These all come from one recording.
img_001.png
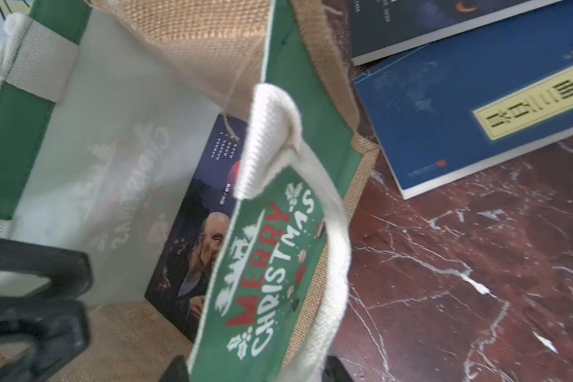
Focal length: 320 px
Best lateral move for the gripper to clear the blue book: left.
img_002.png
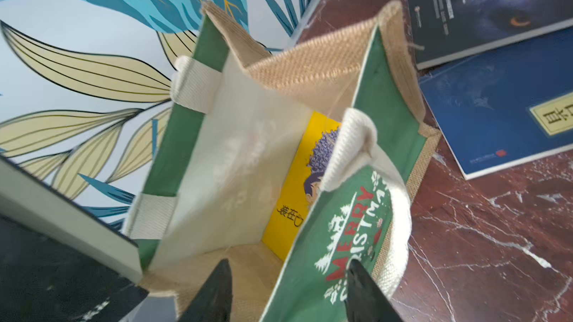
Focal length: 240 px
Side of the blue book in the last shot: right.
